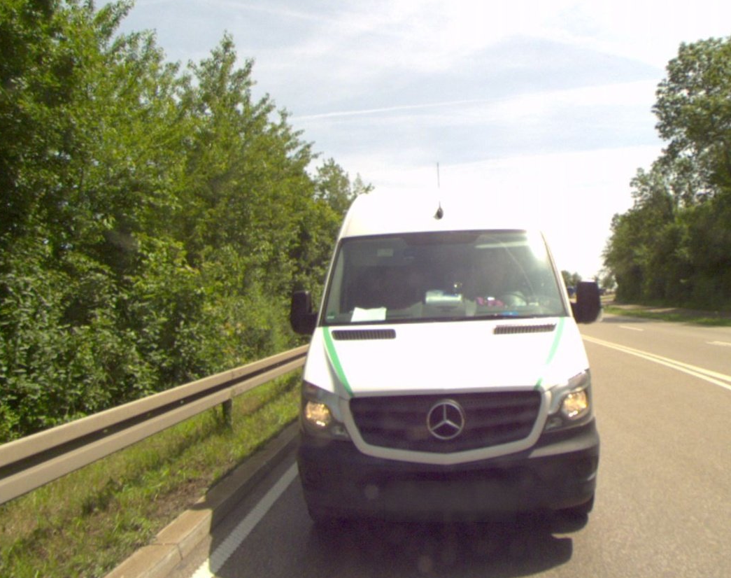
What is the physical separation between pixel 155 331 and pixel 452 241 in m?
6.46

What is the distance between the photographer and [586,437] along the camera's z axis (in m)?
3.59

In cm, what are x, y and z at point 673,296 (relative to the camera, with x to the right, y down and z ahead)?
(3148, 76, 6062)

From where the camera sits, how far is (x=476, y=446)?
3630 mm

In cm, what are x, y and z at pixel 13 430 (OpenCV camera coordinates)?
(-361, 150, 720)

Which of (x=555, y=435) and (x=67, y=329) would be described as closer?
(x=555, y=435)

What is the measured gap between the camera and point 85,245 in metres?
10.1

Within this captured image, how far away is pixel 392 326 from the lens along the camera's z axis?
18.1 feet

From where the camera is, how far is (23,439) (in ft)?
24.8

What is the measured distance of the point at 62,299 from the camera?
9.32 meters

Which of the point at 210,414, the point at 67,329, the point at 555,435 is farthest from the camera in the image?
the point at 67,329

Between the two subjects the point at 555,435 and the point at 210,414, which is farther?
the point at 210,414

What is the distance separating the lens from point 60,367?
28.6ft

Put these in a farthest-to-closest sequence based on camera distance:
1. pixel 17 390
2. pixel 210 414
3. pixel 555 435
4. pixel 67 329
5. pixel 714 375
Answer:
1. pixel 714 375
2. pixel 67 329
3. pixel 17 390
4. pixel 210 414
5. pixel 555 435

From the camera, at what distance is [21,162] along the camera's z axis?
824cm

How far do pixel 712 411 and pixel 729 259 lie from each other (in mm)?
48509

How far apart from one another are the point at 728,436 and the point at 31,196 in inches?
339

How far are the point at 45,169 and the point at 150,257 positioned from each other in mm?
2290

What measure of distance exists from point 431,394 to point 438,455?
383 mm

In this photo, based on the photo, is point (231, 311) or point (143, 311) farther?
point (231, 311)

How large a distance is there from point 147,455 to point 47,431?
124 inches

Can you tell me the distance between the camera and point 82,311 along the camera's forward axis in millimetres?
9978

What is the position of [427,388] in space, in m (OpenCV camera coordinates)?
(0.39, 0.59, 3.70)
